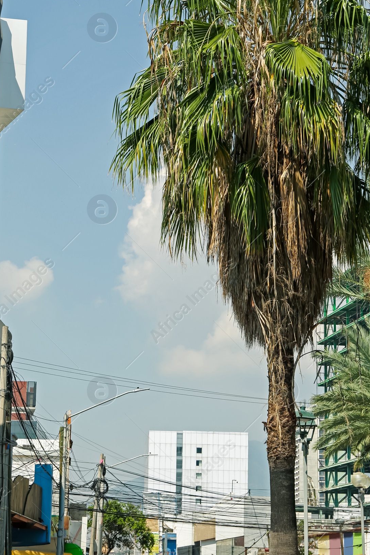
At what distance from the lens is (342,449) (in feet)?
141

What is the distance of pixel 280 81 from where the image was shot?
1426 centimetres

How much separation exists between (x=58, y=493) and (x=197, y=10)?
5345 centimetres

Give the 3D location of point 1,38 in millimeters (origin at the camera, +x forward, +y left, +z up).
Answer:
(69070, 13491, 17506)

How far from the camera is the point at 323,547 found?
234ft

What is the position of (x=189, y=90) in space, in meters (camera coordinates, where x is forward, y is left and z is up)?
(15.24, -0.07, 3.03)

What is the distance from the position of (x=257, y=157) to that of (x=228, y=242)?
1.46 meters

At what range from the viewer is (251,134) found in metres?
15.2

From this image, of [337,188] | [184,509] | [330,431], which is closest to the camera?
[337,188]

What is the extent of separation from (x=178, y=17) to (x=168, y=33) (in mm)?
414

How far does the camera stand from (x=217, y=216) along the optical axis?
15.0 metres

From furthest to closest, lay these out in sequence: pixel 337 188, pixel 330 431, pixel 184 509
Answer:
pixel 184 509, pixel 330 431, pixel 337 188

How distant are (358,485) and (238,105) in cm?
1665

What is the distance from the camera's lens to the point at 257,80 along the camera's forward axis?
14633 mm

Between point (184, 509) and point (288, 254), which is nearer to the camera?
point (288, 254)

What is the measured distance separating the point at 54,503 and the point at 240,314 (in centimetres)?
5767

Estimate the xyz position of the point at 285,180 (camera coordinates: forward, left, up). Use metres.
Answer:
(14.65, -1.57, 1.53)

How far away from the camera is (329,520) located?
7395 centimetres

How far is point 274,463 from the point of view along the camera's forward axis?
48.7 feet

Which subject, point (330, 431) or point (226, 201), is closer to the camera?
point (226, 201)

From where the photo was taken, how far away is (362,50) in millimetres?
15061

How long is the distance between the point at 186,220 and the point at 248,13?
11.2 feet

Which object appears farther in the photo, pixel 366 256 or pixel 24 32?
pixel 24 32
